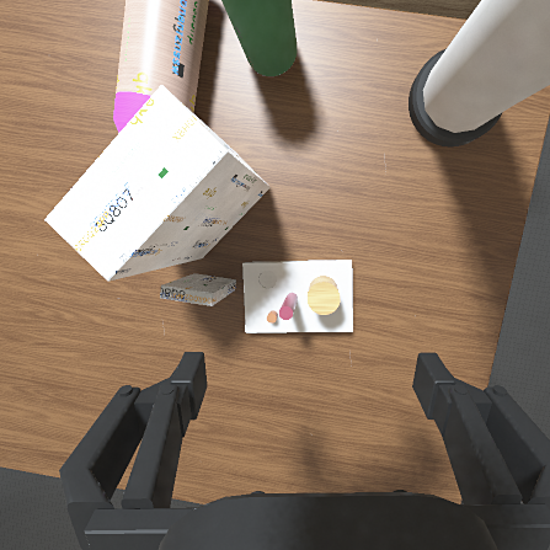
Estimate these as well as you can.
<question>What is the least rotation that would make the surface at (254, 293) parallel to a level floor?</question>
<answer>0 deg</answer>
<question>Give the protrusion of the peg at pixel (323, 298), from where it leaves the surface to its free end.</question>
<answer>1.8 in</answer>
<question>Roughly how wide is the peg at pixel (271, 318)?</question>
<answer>0.4 in</answer>
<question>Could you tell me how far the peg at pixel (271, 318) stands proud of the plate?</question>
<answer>0.5 in</answer>
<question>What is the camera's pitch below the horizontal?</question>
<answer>79 deg</answer>
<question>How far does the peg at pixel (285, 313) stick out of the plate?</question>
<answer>2.6 in</answer>
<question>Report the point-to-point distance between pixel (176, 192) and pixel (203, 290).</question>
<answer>4.7 in</answer>
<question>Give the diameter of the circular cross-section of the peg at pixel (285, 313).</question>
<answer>0.5 in</answer>
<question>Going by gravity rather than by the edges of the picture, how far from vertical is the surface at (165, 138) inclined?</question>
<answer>90 deg</answer>
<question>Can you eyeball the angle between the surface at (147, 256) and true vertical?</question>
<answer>0 deg</answer>
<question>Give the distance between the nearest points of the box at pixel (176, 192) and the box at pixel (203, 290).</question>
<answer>0.7 in</answer>
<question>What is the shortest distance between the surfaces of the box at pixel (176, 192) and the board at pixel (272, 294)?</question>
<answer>1.4 in</answer>
